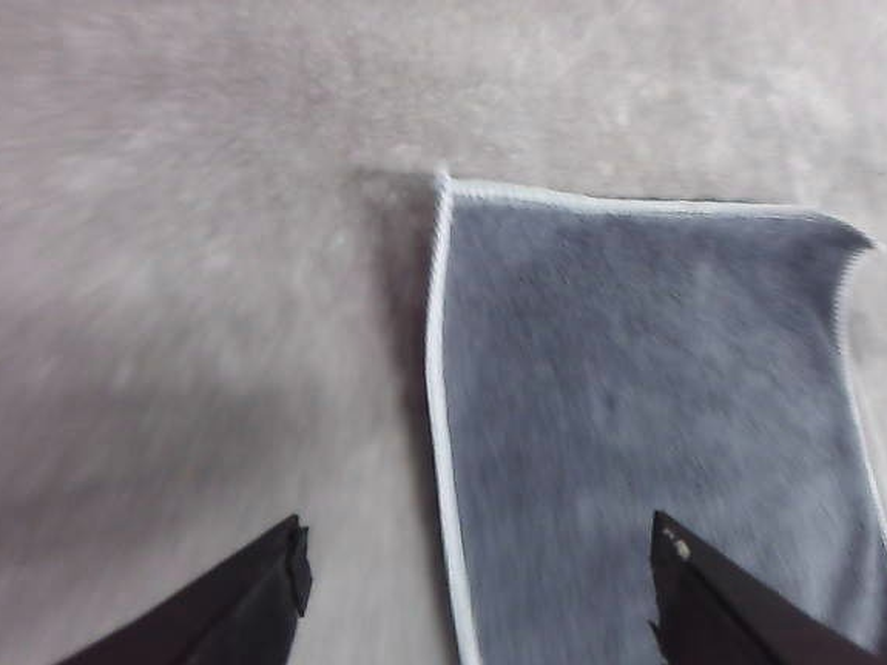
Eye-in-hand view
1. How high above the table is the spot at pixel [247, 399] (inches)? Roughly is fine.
0 inches
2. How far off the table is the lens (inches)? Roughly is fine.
6 inches
